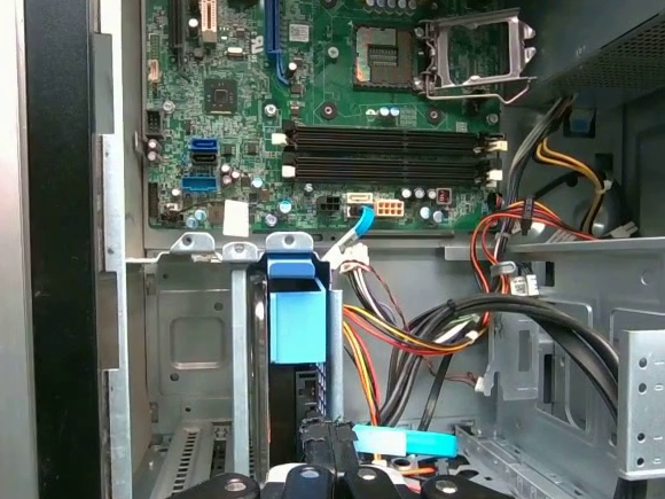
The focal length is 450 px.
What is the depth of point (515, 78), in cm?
29.9
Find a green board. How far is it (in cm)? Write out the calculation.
Position in the image: (317, 34)
Endpoints: (159, 114), (498, 114)
Size in the image = 498 - 159 = 339 px
Physical size ≈ 23.6 cm
Distance from the camera = focal length * physical size / size in the image = 450 * 23.6 / 339 = 31.3 cm
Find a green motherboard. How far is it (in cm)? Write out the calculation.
Position in the image: (335, 67)
Endpoints: (146, 114), (498, 114)
Size in the image = 498 - 146 = 352 px
Physical size ≈ 24.4 cm
Distance from the camera = focal length * physical size / size in the image = 450 * 24.4 / 352 = 31.2 cm
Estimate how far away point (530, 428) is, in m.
0.298
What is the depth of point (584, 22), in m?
0.257
